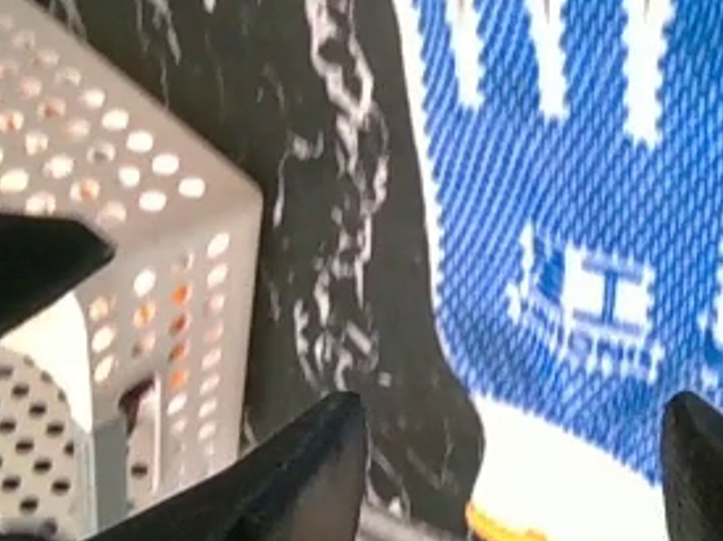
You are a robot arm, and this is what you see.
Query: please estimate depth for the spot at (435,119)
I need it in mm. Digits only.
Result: 281
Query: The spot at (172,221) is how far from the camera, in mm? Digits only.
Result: 357
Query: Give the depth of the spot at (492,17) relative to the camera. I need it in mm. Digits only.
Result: 251
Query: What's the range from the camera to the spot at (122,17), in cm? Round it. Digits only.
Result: 40
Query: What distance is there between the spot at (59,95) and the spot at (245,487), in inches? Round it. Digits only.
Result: 12
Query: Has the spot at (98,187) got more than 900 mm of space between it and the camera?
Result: no
